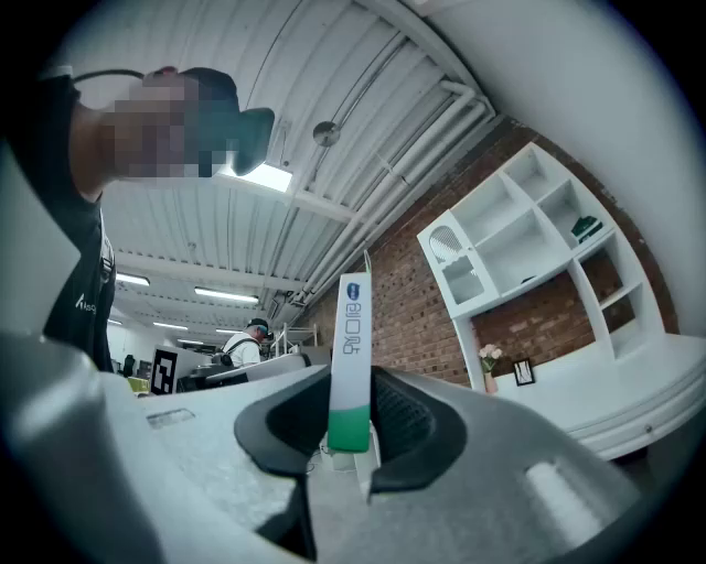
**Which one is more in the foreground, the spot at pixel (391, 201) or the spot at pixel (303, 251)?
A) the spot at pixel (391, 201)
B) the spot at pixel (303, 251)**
A

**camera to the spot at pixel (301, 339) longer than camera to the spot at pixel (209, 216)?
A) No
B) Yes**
B

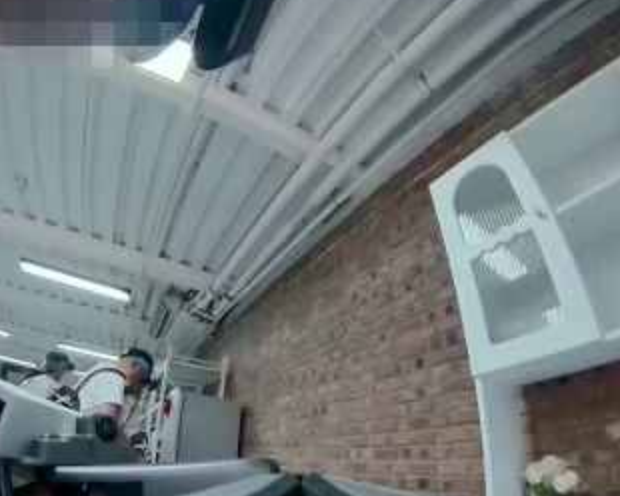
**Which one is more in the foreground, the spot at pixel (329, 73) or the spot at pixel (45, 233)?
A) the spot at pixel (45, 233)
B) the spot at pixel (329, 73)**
B

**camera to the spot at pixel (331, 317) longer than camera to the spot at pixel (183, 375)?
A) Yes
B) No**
B

